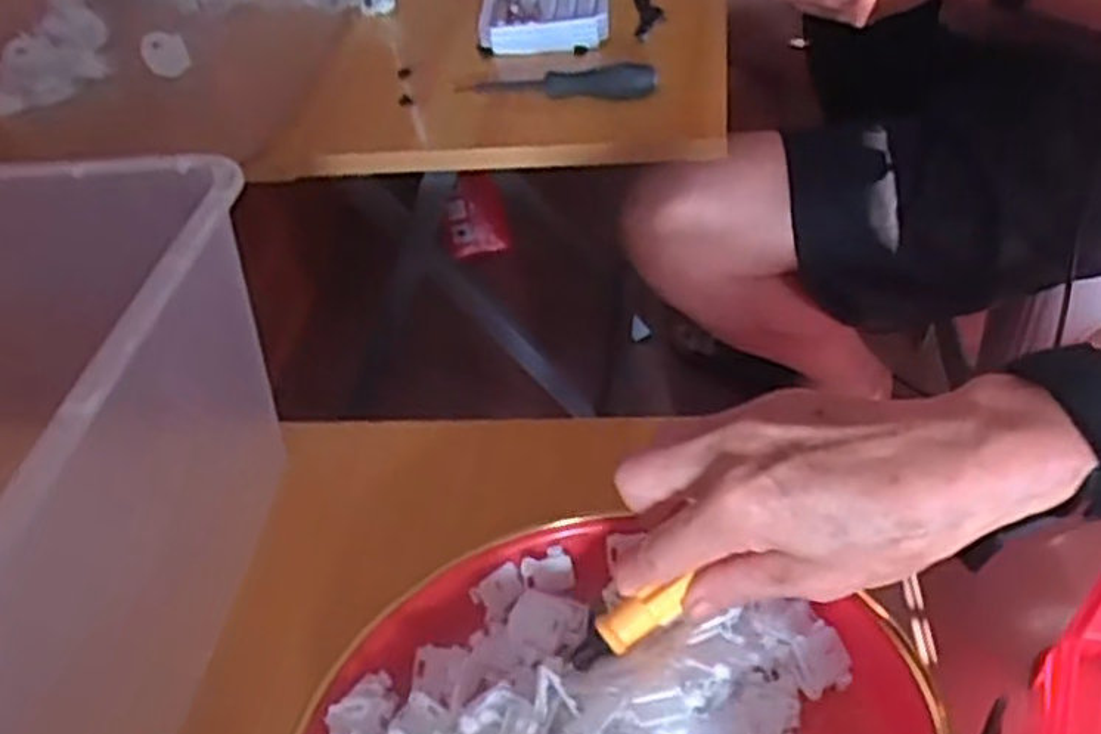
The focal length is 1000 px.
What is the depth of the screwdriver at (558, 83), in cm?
68.2
